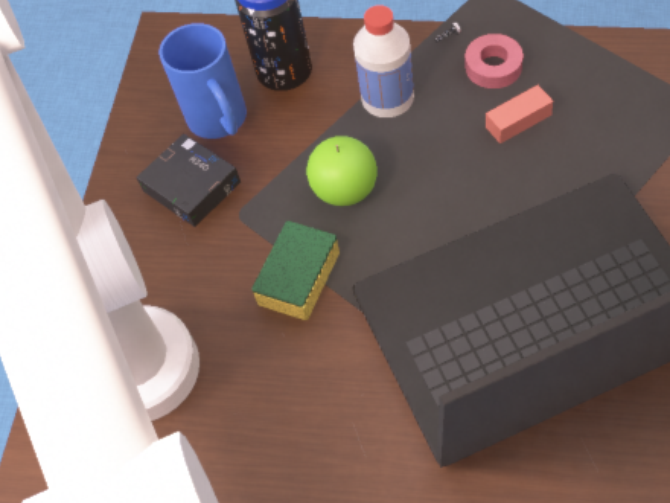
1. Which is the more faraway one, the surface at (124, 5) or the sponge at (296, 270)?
surface at (124, 5)
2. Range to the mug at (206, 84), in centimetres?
101.4
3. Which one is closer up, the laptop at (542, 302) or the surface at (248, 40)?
laptop at (542, 302)
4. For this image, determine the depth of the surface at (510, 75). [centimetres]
106.4
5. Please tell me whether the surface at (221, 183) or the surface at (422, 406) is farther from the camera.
surface at (221, 183)
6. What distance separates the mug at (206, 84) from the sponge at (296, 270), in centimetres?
22.7
